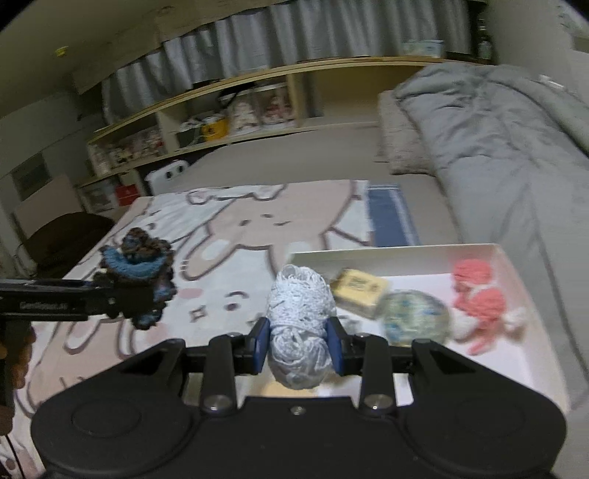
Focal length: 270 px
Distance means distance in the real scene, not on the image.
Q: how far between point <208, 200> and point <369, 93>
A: Looks like 96.5 centimeters.
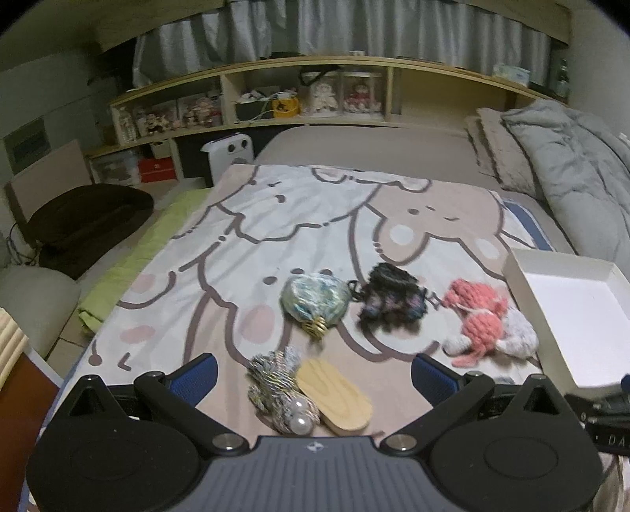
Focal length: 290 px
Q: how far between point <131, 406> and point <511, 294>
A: Looks like 49.5 centimeters.
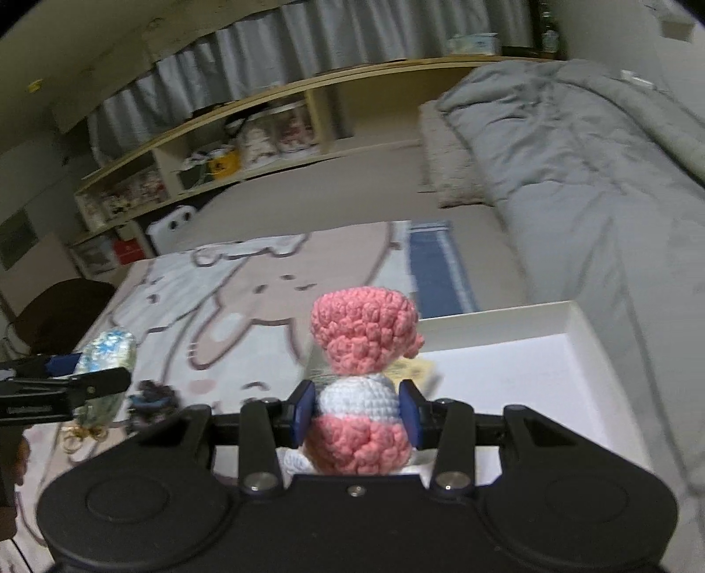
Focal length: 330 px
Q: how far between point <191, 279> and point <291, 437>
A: Looks like 64.5 centimeters.
